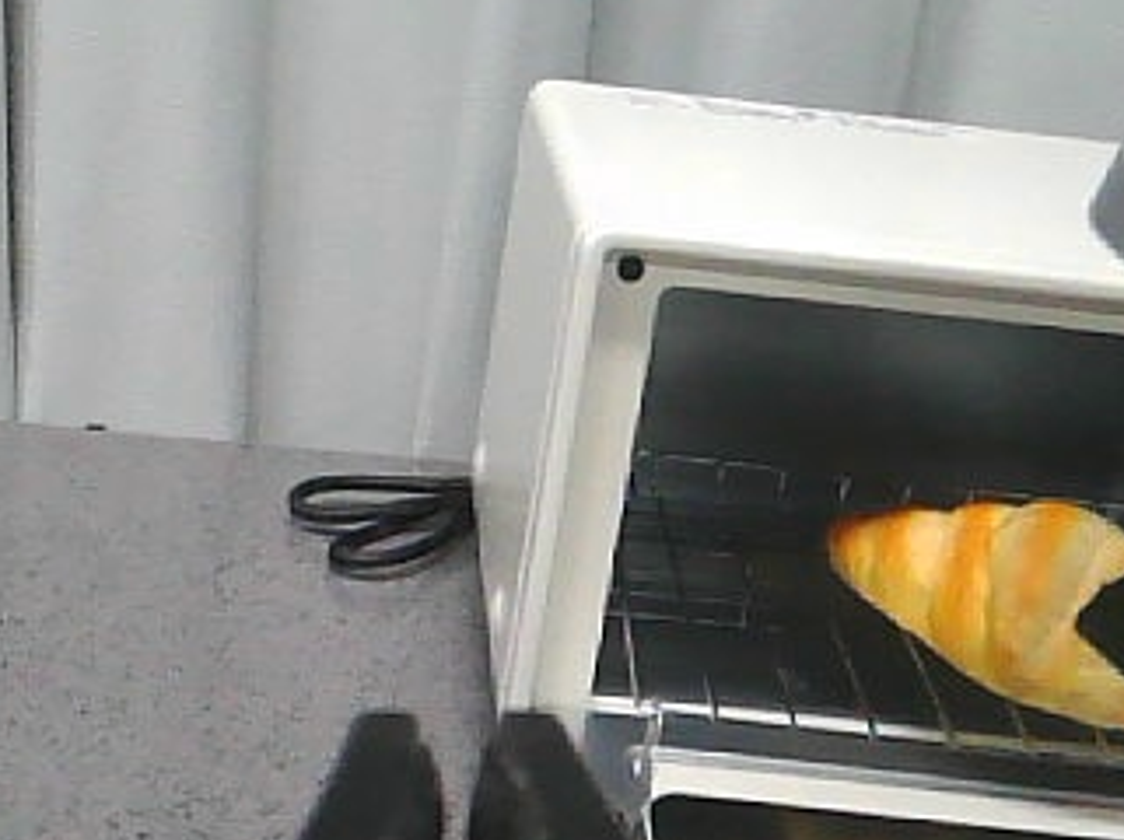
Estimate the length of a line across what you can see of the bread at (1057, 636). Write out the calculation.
Physical size ≈ 5.9 cm
Opposite edges: (1035, 704), (1098, 514)
Size in pixels = √((1098 - 1035)² + (704 - 514)²) = 200 px
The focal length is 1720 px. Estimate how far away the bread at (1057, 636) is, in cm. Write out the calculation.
Depth = focal length × physical size / size in pixels = 1720 × 5.9 / 200 = 50.7 cm
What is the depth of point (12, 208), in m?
0.769
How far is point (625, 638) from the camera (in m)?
0.581
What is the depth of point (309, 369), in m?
0.805
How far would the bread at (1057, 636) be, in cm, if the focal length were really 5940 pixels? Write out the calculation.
Depth = focal length × physical size / size in pixels = 5940 × 5.9 / 200 = 175.2 cm
